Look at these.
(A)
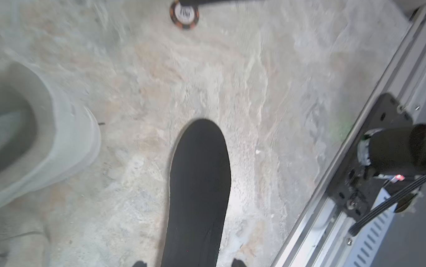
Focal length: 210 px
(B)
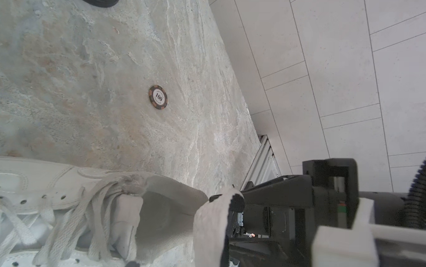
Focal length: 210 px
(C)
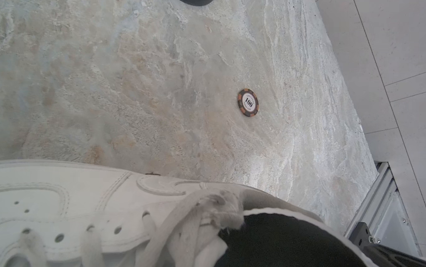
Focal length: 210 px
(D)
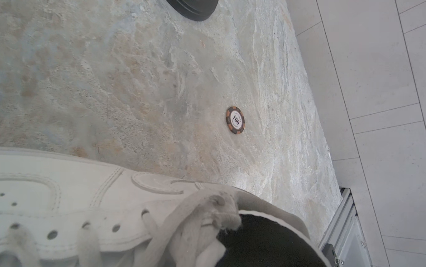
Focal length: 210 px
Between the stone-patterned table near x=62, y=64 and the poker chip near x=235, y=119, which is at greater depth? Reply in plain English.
The poker chip, I'd say.
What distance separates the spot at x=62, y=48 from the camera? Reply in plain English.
About 17.1 centimetres.
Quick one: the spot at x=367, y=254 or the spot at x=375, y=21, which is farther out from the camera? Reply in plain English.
The spot at x=367, y=254 is farther.
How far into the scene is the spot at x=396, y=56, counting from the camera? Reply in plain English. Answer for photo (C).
That's 49.5 centimetres.
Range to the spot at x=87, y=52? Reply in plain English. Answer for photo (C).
Its depth is about 19.6 centimetres.
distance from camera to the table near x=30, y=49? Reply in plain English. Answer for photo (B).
21.3 centimetres or so.
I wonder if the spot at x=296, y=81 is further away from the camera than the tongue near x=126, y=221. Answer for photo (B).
Yes
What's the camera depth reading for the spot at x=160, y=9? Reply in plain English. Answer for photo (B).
Approximately 40.4 centimetres.
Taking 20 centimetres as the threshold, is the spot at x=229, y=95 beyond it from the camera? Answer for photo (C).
Yes
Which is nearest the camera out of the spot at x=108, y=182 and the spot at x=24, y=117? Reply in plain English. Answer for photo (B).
The spot at x=108, y=182 sits closer.
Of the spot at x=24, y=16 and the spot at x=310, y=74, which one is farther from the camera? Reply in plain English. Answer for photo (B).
The spot at x=310, y=74, I'd say.
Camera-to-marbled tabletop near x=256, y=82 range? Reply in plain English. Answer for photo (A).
It's roughly 30.3 centimetres from the lens.
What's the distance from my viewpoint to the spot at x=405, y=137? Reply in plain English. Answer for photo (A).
Roughly 27.6 centimetres.
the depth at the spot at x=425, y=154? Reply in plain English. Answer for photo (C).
52.7 centimetres or so.
